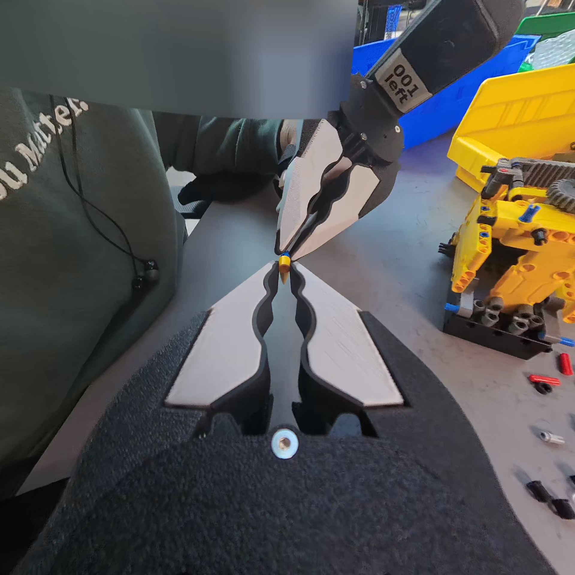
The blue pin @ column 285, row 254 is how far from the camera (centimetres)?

About 15.8 cm from the camera.

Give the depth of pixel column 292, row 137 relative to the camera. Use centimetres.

23.4 cm from the camera.

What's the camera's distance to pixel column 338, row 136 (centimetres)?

It's about 17.6 cm away.

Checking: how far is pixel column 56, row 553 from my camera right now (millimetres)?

41 mm, roughly.

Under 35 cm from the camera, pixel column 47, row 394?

Yep

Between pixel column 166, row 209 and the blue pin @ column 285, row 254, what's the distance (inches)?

Straight line: 6.1 in.

